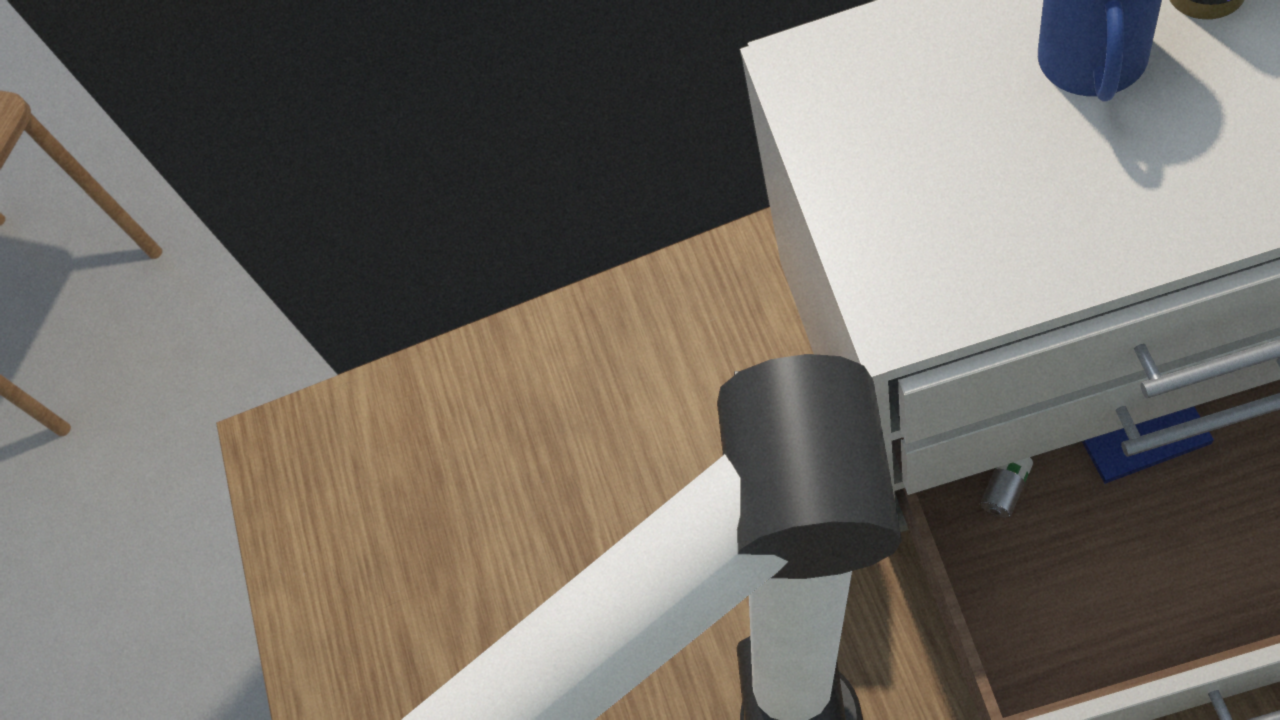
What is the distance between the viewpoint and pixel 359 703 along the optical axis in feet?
3.722

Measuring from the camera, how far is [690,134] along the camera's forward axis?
66.07 inches

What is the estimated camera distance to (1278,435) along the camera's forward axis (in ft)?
3.518

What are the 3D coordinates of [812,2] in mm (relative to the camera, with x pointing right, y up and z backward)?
(199, 412, -1545)

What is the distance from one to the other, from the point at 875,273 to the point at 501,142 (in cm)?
79.5

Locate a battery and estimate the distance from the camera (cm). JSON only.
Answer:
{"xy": [1005, 488], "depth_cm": 106.8}

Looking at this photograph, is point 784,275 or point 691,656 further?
point 784,275

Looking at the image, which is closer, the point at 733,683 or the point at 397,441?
the point at 733,683

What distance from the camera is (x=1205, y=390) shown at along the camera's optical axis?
975 mm

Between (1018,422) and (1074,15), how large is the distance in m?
0.277

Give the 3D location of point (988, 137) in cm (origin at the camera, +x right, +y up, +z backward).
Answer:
(23.6, 15.0, -90.7)

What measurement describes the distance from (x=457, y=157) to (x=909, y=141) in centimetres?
77.4

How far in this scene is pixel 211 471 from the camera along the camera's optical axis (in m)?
2.335

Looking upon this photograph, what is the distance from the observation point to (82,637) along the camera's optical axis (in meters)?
2.238

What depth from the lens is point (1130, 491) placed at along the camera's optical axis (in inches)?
42.31

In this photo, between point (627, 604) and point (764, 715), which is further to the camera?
point (764, 715)

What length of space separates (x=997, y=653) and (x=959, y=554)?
8.4cm

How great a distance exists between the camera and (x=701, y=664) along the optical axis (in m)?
1.094
